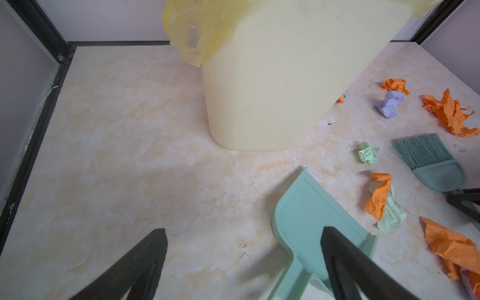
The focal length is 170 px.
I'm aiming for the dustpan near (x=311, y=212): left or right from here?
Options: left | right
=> right
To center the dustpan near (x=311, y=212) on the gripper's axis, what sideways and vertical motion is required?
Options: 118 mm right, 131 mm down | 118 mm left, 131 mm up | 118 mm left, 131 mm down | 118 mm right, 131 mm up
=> 118 mm right, 131 mm down
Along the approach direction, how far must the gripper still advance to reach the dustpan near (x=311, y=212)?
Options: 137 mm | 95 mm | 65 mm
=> 137 mm
